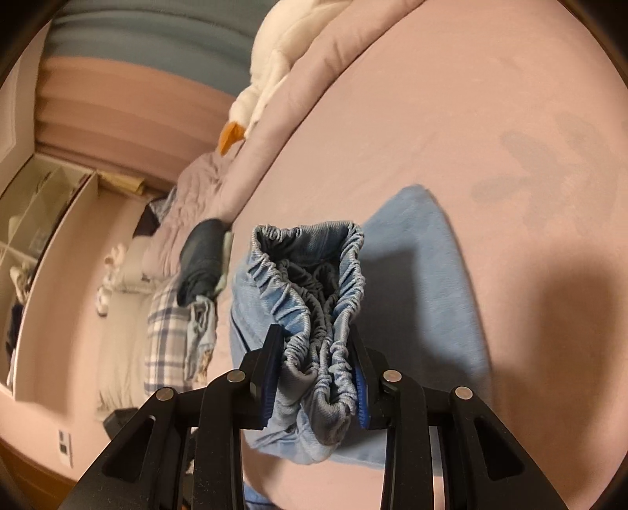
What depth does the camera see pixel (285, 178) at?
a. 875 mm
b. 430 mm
b
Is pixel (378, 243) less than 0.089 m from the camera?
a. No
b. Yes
a
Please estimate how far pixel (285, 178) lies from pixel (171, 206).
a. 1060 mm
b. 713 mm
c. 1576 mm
a
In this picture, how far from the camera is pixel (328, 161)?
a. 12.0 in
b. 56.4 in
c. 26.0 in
a
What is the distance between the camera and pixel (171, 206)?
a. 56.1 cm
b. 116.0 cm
b
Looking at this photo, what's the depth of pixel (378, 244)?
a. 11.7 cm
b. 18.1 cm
b
